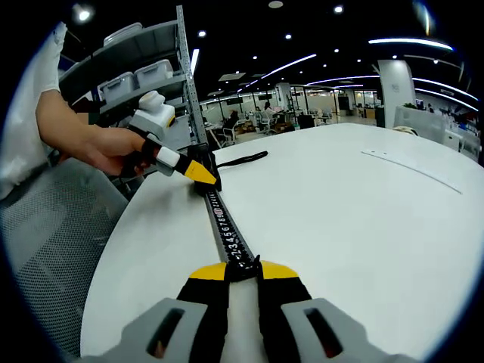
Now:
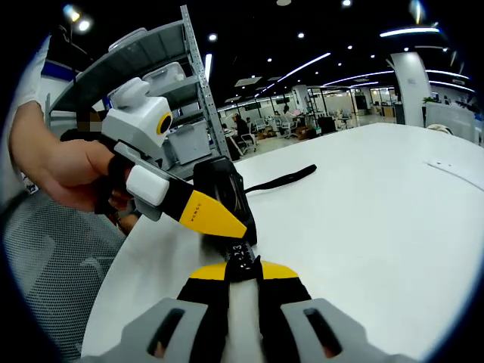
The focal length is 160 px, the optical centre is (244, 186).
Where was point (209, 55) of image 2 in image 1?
[197, 50]
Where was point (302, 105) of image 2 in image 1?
[283, 102]
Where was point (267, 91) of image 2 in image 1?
[250, 87]
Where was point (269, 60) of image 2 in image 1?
[255, 57]
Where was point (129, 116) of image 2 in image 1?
[154, 117]
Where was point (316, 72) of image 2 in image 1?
[300, 72]
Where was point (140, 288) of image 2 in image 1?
[147, 220]
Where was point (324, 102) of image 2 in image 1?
[306, 101]
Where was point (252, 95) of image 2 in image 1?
[235, 90]
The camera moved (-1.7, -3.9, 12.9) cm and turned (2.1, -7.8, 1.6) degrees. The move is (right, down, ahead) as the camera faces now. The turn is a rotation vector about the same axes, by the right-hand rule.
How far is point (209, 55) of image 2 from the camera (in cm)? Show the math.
In image 1: (197, 50)
Lens distortion: too large to triangulate
Depth ≈ 226.8 cm
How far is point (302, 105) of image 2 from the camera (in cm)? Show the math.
In image 1: (283, 102)
Lens distortion: too large to triangulate
Depth ≈ 490.7 cm
